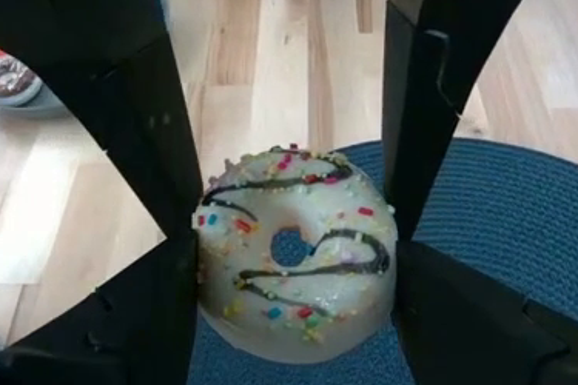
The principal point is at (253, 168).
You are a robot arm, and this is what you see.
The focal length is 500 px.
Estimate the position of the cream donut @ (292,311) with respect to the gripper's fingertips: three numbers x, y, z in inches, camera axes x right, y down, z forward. (-0.1, 0.3, -0.7)
